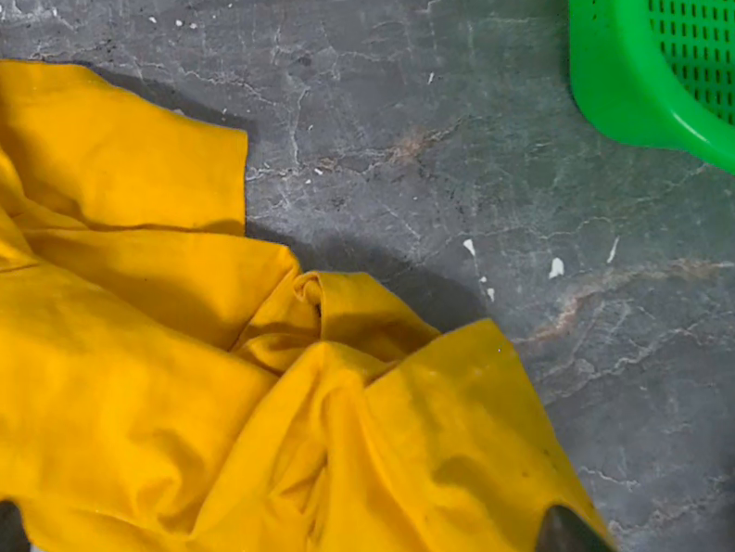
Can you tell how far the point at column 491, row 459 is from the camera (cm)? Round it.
about 25 centimetres
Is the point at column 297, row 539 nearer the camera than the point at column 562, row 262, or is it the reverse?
the point at column 297, row 539
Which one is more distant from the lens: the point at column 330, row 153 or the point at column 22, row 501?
the point at column 330, row 153
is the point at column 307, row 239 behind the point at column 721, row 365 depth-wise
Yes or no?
no
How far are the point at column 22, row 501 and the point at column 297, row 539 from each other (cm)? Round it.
about 11 centimetres
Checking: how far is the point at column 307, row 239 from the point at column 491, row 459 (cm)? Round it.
about 12 centimetres
